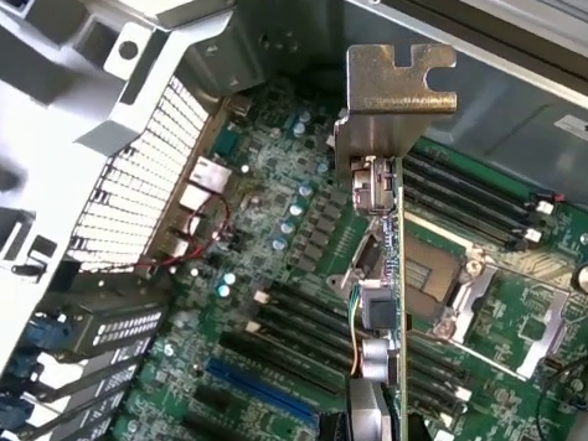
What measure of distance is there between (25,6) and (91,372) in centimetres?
25.6

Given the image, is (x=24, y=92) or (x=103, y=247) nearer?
(x=103, y=247)

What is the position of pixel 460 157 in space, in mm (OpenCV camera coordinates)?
(117, -44, 336)

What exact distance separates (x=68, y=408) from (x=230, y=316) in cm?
11.4

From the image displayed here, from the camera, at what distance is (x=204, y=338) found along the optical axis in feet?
1.126

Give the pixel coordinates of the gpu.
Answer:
[386,301]

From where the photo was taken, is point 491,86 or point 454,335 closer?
point 491,86

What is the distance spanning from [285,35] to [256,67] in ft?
0.082

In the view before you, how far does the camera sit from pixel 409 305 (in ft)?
1.078

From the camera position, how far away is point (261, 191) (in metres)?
0.349

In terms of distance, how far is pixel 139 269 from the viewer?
0.318m

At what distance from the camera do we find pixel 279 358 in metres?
0.332

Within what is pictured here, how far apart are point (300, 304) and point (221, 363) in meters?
0.068

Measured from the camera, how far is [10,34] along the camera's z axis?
327 mm

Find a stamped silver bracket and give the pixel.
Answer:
[396, 84]

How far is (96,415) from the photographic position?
30.8 cm

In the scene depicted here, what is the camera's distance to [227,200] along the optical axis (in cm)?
35.1

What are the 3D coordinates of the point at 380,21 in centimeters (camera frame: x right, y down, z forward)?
(3.6, -8.3, 20.5)

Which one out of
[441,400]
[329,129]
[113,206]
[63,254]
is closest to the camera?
[63,254]
